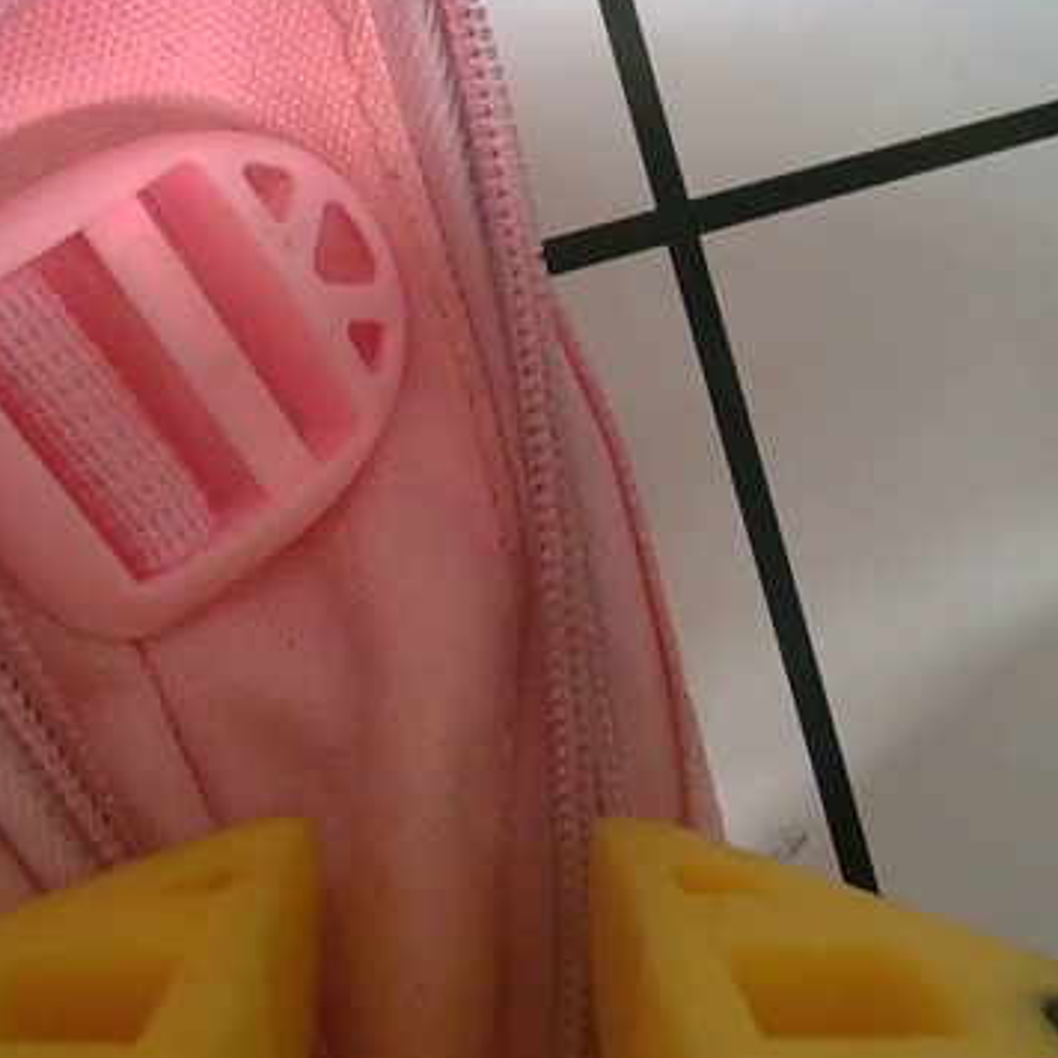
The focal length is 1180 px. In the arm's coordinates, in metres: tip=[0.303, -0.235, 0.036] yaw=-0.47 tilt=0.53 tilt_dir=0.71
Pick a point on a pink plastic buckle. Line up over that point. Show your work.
Pink plastic buckle: pixel (164, 393)
Spot straight below the gripper: (429, 830)
Offset right in the picture ≈ -0.023 m
Offset up in the picture ≈ 0.038 m
Picture right, in the arm's axes = (cos(yaw), sin(yaw)) = (cos(-0.47), sin(-0.47)) = (0.892, -0.453)
Picture up, in the arm's axes = (-sin(yaw), cos(yaw)) = (0.453, 0.892)
Move = offset right × picture right + offset up × picture up = -0.023 × (0.892, -0.453) + 0.038 × (0.453, 0.892) = (-0.003, 0.044) m
Goal = tip + move = (0.303, -0.235) + (-0.003, 0.044) = (0.300, -0.191) m
Length of the move = √((-0.003)² + 0.044²) = 0.044 m
Lined up to begin with (within 0.02 m)? 0.044 ≥ 0.02, so no
